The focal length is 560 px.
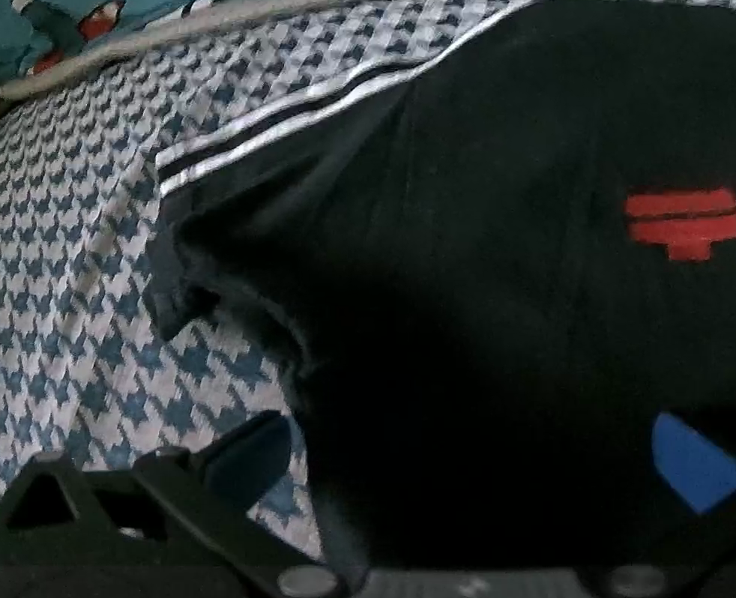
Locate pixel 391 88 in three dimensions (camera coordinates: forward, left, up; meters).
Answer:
(0.236, -0.008, 0.093)

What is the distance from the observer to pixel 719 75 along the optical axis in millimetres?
176

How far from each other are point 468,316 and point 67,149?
311 millimetres

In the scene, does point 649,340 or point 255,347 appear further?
point 255,347

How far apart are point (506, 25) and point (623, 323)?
145 millimetres

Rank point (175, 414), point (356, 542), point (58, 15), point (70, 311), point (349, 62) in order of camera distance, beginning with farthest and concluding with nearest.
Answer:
point (58, 15) > point (349, 62) > point (70, 311) > point (175, 414) > point (356, 542)

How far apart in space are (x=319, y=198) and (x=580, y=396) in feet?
0.40

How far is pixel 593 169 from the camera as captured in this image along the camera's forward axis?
18.1cm

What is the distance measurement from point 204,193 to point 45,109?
0.874ft

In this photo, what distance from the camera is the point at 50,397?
224 mm

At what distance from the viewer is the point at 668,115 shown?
0.18 meters

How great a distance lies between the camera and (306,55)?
295 millimetres

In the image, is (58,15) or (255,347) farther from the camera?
(58,15)

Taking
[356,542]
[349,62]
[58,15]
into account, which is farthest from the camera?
[58,15]

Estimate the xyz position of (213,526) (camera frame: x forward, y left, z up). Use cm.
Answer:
(7.8, 2.4, -3.4)

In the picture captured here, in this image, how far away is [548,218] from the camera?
0.18m

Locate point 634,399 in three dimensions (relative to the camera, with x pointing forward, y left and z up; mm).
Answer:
(142, -74, -29)

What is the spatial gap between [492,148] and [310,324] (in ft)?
0.30

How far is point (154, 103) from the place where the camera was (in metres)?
0.32

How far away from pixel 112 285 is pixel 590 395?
0.21m

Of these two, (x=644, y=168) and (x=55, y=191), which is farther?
(x=55, y=191)

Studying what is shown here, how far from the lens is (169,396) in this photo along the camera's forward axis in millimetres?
204

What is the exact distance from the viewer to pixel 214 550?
0.07m
